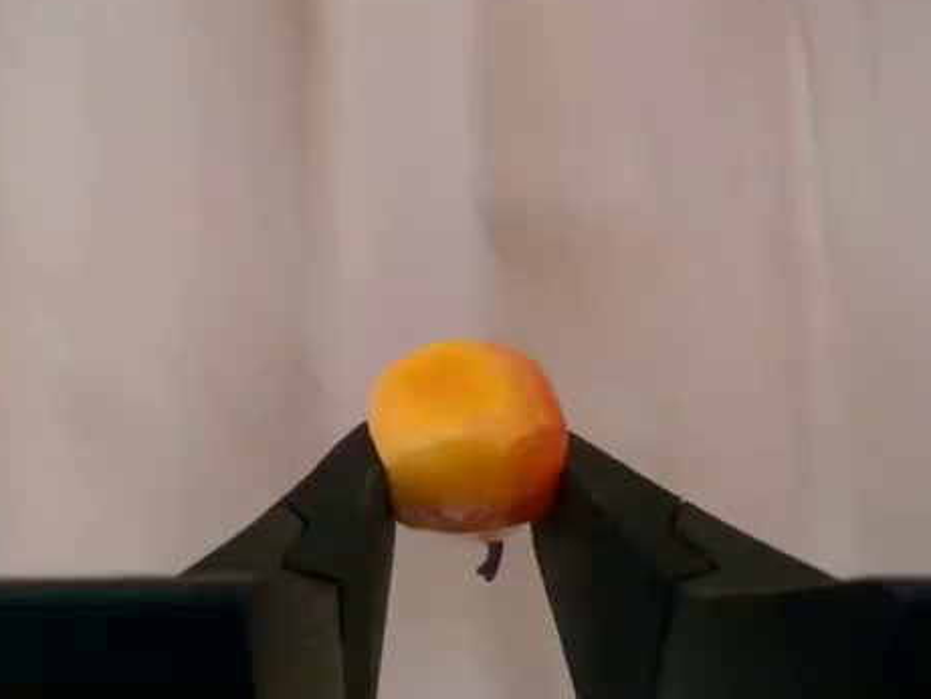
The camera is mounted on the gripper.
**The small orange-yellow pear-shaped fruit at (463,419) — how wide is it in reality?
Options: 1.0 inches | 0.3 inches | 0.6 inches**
1.0 inches

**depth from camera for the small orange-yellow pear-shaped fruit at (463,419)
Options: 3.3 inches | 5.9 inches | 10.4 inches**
3.3 inches

